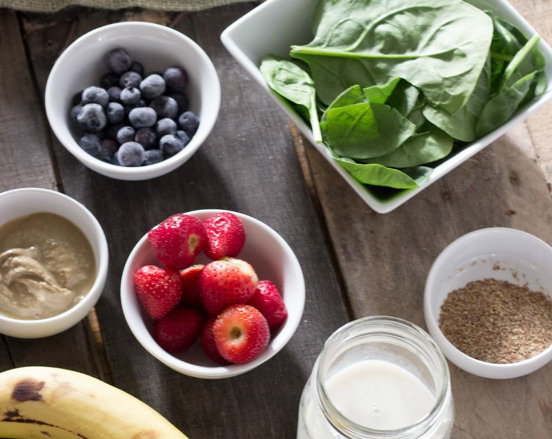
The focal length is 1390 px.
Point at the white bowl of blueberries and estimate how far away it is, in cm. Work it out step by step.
Location: (132, 99)
Opposite edges: (46, 106), (218, 93)
Size in the image = √((218 - 46)² + (106 - 93)²) = 172 px
True size ≈ 10.8 cm
Distance from the camera = focal length · true size / size in the image = 1390 · 10.8 / 172 = 87.3 cm
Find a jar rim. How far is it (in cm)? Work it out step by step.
Location: (374, 431)
Opposite edges: (319, 394), (446, 363)
Size in the image = √((446 - 319)² + (394 - 363)²) = 131 px
True size ≈ 6.9 cm
Distance from the camera = focal length · true size / size in the image = 1390 · 6.9 / 131 = 73.2 cm
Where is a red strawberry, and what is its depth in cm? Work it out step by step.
Location: (240, 333)
Opposite edges: (233, 362), (248, 305)
Size in the image = √((248 - 233)² + (362 - 305)²) = 59 px
True size ≈ 3.4 cm
Distance from the camera = focal length · true size / size in the image = 1390 · 3.4 / 59 = 80.1 cm
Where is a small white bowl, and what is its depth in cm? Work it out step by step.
Location: (265, 267)
Opposite edges: (131, 330), (300, 267)
Size in the image = √((300 - 131)² + (330 - 267)²) = 180 px
True size ≈ 10.7 cm
Distance from the camera = focal length · true size / size in the image = 1390 · 10.7 / 180 = 82.6 cm
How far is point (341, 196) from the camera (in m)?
0.883
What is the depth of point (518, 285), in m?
0.876
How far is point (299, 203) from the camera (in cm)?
88.2
